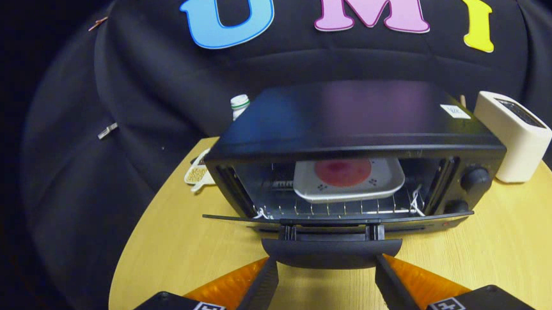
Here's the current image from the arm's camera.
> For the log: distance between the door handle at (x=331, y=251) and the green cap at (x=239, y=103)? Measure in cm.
I get 40.6 centimeters.
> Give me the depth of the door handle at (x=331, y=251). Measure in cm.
Its depth is about 13.9 centimeters.
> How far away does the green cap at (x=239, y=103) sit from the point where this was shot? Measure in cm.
Close to 45.9 centimeters.
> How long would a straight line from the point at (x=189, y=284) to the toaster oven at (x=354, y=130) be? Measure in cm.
About 39.8 centimeters.
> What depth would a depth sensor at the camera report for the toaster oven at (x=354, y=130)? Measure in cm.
The toaster oven at (x=354, y=130) sits about 20.0 centimeters away.
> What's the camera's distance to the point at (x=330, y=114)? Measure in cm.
Depth: 24.1 centimeters.
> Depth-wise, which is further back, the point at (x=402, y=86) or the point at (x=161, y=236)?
The point at (x=161, y=236) is more distant.
